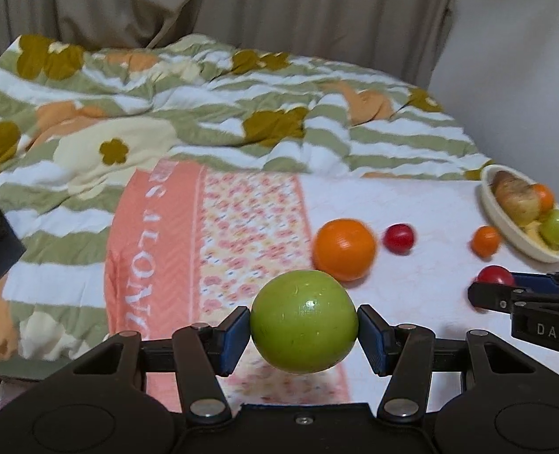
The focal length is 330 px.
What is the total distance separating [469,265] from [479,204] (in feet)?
0.451

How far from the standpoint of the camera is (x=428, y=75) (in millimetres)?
1320

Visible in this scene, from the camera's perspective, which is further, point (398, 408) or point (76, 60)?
point (76, 60)

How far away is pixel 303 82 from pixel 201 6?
0.569 meters

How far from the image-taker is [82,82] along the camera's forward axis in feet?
2.372

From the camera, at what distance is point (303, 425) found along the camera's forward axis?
5.7cm

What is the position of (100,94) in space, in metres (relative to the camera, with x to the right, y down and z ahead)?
(-0.489, -0.358, 0.744)

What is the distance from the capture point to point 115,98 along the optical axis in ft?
2.454

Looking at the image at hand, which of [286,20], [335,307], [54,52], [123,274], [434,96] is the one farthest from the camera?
[434,96]

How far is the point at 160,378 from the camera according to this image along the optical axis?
0.203 m

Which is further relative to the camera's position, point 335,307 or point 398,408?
point 335,307

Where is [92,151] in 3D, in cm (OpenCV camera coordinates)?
(-39.1, -15.8, 59.3)

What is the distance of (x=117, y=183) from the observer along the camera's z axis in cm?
59.6

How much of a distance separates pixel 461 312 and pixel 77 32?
56.94 inches

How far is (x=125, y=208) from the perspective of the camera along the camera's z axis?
0.979ft

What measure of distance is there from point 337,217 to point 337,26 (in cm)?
126.9

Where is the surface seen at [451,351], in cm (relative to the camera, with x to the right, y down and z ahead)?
(5.5, 4.0, 9.0)

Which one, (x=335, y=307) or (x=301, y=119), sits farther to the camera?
(x=301, y=119)

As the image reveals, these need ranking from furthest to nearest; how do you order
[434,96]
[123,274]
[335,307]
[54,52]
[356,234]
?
[434,96] → [54,52] → [356,234] → [123,274] → [335,307]

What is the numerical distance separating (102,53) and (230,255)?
1111mm

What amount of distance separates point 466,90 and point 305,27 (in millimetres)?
735

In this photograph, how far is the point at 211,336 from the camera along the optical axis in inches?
4.41

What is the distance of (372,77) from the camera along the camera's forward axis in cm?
117.2
